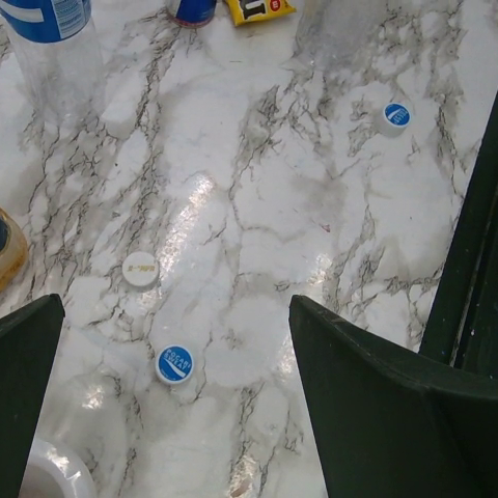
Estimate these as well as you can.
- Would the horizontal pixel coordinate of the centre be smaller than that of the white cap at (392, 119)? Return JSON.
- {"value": "yes"}
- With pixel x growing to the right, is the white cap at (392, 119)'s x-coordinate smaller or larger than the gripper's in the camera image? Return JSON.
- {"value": "larger"}
